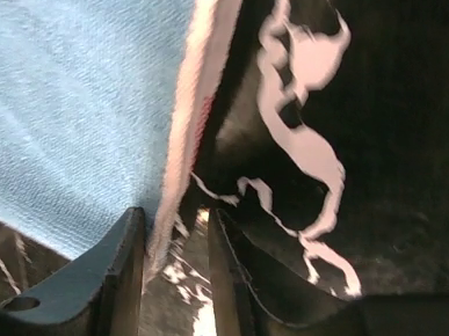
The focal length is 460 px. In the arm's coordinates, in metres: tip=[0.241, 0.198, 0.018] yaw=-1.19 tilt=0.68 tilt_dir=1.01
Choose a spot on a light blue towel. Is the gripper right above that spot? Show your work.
Light blue towel: at (15, 26)
Where the gripper would land: (175, 220)
Error right in the image ≈ -0.060 m
Error up in the image ≈ 0.061 m
Image right, in the arm's axes = (cos(yaw), sin(yaw)) = (cos(-1.19), sin(-1.19)) = (0.372, -0.928)
Image up, in the arm's axes = (-sin(yaw), cos(yaw)) = (0.928, 0.372)
Move = error right · image right + error up · image up = -0.060 · (0.372, -0.928) + 0.061 · (0.928, 0.372) = (0.034, 0.078) m
Goal = tip + move = (0.241, 0.198) + (0.034, 0.078) = (0.275, 0.276) m
Length of the move = √(0.034² + 0.078²) = 0.085 m
Lined up (within 0.02 m)? 0.085 ≥ 0.02, so no
